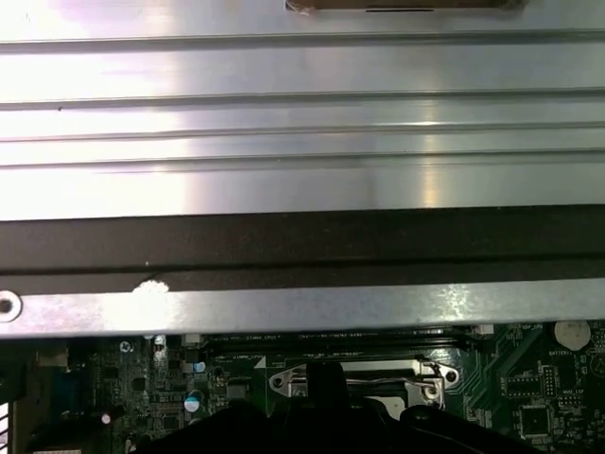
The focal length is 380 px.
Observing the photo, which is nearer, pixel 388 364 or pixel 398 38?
pixel 388 364

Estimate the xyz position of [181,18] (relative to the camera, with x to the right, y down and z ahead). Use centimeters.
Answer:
(-7.5, -13.2, 23.0)

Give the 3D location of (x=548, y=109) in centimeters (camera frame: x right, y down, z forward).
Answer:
(15.0, -7.5, 22.5)

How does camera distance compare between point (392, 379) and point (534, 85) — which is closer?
point (392, 379)

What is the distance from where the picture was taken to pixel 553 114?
22.5 cm

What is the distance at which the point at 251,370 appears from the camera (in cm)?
20.1

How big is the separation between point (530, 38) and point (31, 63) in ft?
1.01

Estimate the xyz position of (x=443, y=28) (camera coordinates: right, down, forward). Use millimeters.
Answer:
(88, -127, 232)

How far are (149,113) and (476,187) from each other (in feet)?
0.67

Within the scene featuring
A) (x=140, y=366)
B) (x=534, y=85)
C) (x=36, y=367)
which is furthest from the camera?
(x=534, y=85)

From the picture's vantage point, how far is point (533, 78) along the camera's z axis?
226mm

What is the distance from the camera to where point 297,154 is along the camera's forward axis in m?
0.23

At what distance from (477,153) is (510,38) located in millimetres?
76

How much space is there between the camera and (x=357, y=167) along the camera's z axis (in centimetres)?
22.6

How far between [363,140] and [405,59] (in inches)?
2.29

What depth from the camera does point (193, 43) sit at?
0.753 ft

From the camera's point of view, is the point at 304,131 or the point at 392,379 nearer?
the point at 392,379

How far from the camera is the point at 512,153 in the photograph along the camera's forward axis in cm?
22.4

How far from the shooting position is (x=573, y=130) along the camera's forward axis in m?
0.23

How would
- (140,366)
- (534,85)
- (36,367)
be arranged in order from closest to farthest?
(36,367), (140,366), (534,85)

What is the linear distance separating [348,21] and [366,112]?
0.199 ft

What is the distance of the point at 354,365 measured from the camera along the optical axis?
201 millimetres

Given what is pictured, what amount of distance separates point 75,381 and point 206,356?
71mm
